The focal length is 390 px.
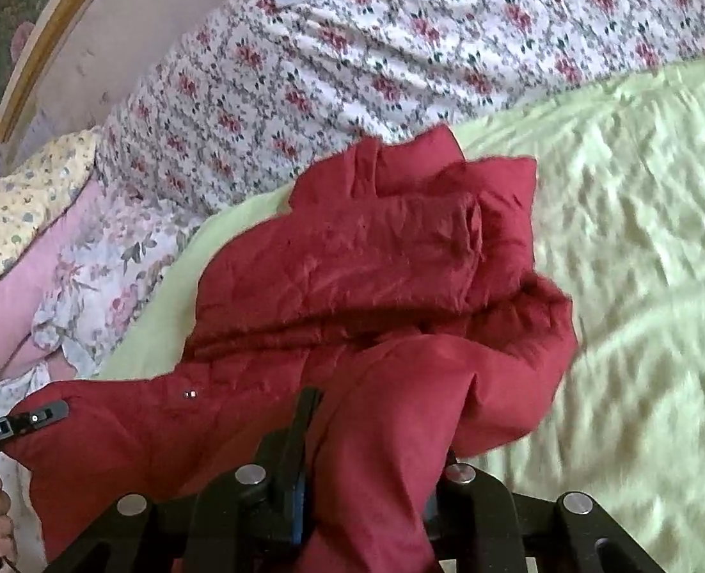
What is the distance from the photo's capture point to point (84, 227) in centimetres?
75.8

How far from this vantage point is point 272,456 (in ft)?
0.288

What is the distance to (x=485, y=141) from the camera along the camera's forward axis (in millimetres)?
527

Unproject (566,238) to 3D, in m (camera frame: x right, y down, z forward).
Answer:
(0.207, -0.047, 0.341)

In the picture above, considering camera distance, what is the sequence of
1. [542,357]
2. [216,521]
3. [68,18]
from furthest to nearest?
1. [68,18]
2. [542,357]
3. [216,521]

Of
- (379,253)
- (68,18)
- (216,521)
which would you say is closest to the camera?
(216,521)

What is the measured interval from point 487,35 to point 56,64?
1273mm

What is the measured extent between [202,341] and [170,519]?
1.383ft

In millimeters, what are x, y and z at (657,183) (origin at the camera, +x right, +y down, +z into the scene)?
(310, -106, 303)

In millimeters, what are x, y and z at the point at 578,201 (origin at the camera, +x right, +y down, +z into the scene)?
(237, -89, 360)

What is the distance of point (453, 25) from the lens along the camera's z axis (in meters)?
0.488

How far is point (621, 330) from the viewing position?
24.0 centimetres

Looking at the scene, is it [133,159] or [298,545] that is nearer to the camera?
[298,545]

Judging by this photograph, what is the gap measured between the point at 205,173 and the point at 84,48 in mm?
688

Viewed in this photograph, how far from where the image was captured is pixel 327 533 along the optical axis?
0.069 meters

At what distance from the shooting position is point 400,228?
36.8 cm

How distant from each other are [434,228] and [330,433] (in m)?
0.282

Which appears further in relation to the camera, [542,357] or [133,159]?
[133,159]

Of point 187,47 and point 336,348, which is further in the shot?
point 187,47

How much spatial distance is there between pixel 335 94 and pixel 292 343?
42.2 centimetres

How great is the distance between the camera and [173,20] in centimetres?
72.7

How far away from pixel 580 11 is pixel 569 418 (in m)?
0.575

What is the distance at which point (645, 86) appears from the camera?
0.398 meters
